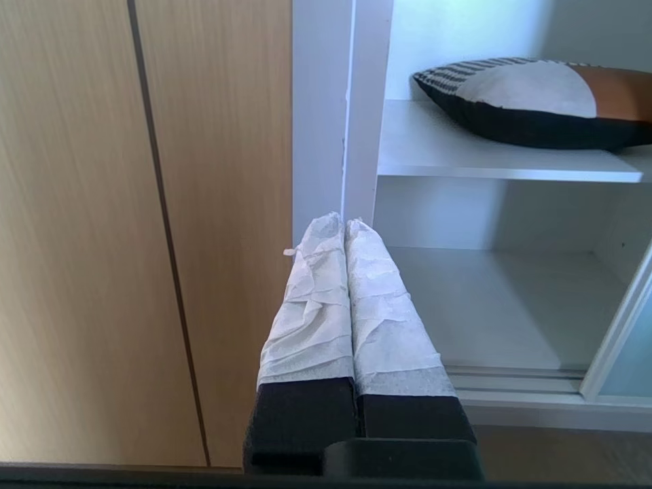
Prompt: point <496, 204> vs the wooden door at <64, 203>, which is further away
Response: point <496, 204>

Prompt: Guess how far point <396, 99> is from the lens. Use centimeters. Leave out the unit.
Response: 113

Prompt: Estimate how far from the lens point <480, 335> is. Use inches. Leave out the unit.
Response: 41

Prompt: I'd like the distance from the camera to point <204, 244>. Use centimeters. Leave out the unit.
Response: 66

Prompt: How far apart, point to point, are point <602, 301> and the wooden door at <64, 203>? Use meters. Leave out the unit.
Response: 1.24

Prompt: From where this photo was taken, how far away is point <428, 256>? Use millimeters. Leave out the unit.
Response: 1284

